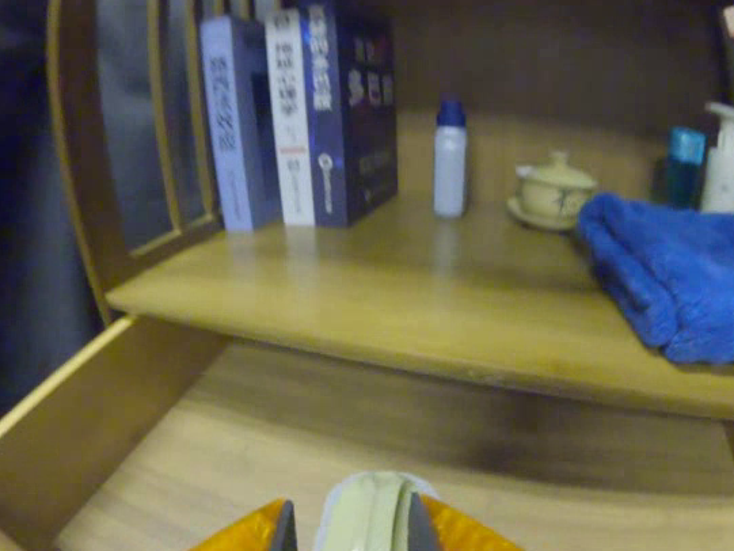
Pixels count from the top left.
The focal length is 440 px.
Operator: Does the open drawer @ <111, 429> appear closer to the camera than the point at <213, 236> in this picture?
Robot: Yes
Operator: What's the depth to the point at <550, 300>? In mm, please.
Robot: Roughly 261mm.
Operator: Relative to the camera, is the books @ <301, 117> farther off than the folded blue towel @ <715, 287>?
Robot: Yes
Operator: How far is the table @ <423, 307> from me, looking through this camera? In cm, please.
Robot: 25.6cm, roughly.
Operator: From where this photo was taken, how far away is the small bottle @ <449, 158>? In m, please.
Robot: Approximately 0.399m.
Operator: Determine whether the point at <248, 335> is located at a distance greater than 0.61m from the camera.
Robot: No
